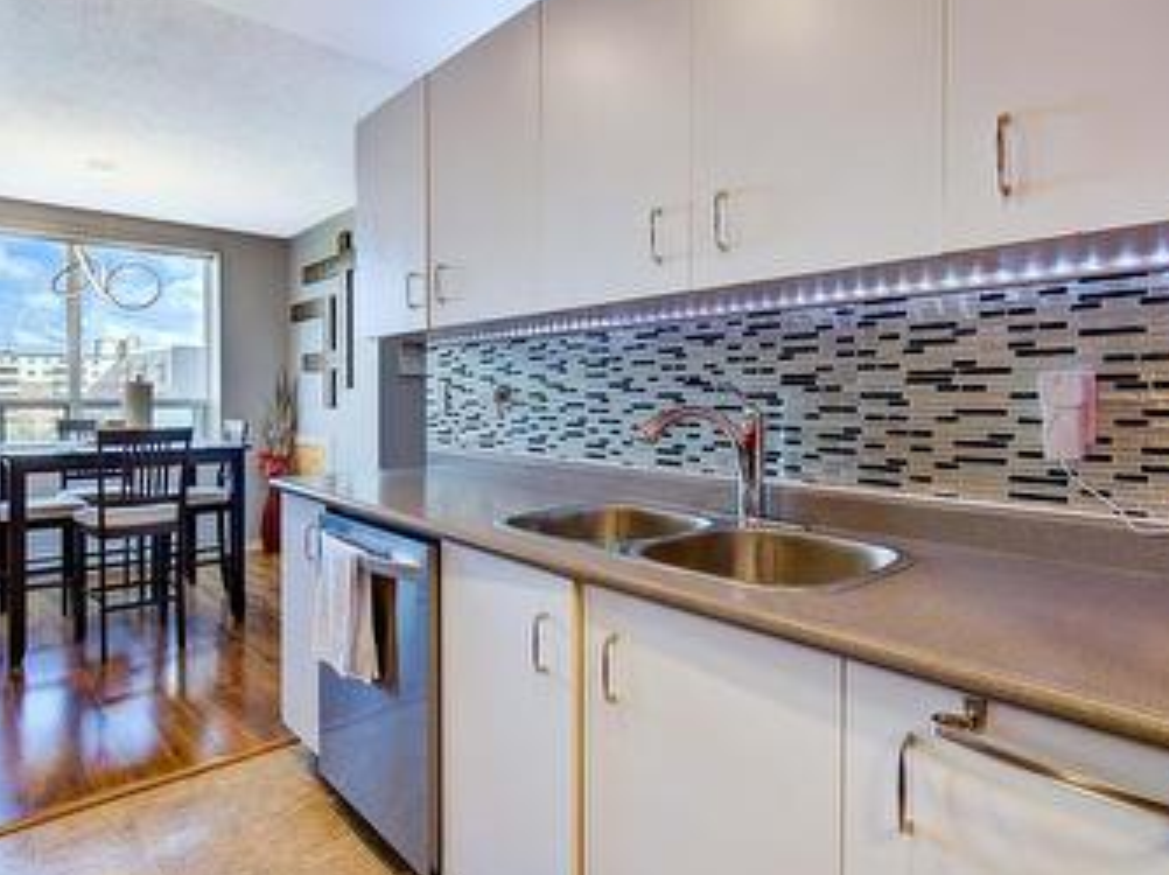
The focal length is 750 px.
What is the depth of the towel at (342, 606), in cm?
174.5
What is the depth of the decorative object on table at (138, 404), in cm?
383.4
